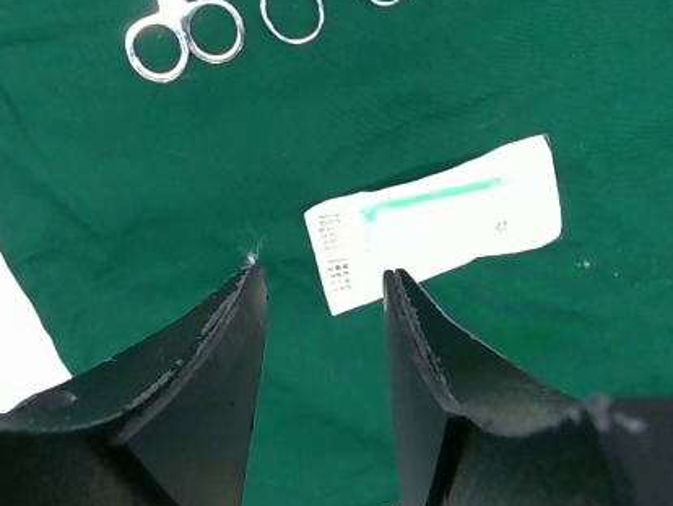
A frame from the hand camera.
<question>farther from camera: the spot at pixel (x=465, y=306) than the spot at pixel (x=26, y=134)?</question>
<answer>Yes.</answer>
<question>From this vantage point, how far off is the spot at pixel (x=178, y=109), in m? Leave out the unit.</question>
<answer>0.289</answer>
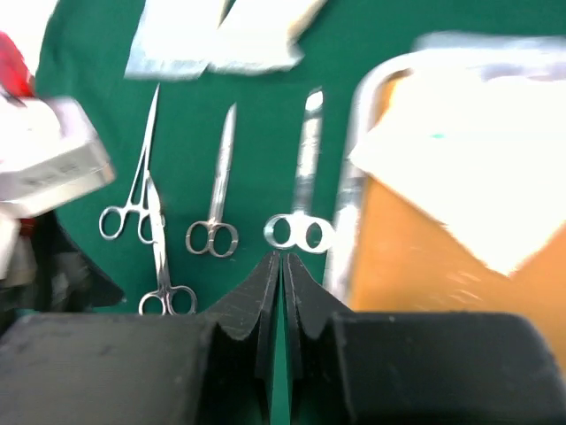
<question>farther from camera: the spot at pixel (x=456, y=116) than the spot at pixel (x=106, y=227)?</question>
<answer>No.</answer>
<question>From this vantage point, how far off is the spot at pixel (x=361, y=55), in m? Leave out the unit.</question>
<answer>0.290</answer>
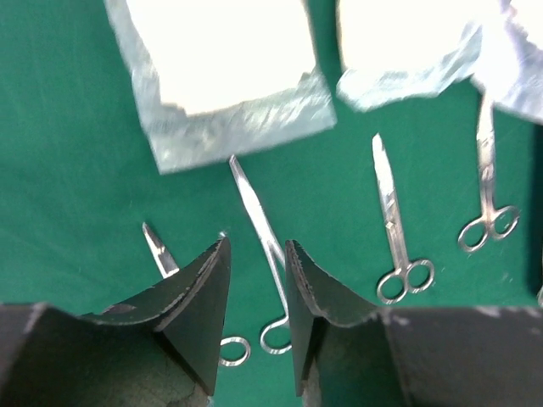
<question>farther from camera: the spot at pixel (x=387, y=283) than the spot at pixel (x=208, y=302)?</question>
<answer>Yes.</answer>
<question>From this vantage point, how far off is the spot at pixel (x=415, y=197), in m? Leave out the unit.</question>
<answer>0.232</answer>
